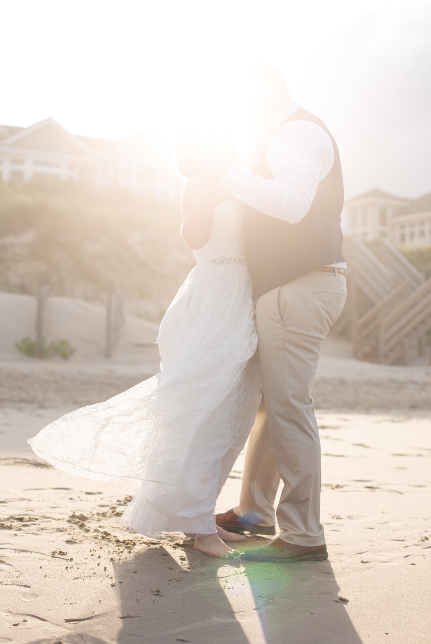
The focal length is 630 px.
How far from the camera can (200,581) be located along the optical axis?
2.14 metres

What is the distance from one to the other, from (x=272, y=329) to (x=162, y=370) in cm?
47

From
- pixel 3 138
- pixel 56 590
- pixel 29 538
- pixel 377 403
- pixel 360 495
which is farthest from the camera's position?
pixel 3 138

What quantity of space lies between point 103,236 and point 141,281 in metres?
2.26

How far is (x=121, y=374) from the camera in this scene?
398 inches

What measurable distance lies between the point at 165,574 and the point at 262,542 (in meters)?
0.58

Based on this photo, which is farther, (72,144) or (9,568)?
(72,144)

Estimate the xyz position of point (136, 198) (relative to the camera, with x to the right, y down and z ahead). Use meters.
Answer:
(-3.17, -4.96, 25.39)

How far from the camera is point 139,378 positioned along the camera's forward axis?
9763 millimetres

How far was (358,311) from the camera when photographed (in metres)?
16.6

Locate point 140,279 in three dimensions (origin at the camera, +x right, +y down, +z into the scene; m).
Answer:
(-2.37, -1.34, 19.95)

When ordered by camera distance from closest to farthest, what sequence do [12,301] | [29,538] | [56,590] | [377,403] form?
[56,590] < [29,538] < [377,403] < [12,301]

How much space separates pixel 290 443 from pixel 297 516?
0.29 m

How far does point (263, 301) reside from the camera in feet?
8.37

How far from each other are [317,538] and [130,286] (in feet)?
56.9

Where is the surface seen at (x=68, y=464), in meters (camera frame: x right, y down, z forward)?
(-0.53, 0.51, 2.25)

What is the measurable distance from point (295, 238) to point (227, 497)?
5.40 ft

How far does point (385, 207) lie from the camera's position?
4892 cm

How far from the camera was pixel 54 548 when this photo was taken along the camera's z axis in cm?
237

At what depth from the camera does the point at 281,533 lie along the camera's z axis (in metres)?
2.48

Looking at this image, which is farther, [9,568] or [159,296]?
[159,296]

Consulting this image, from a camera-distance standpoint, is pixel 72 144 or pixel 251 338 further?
pixel 72 144

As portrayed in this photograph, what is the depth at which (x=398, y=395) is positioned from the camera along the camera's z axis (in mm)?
9612
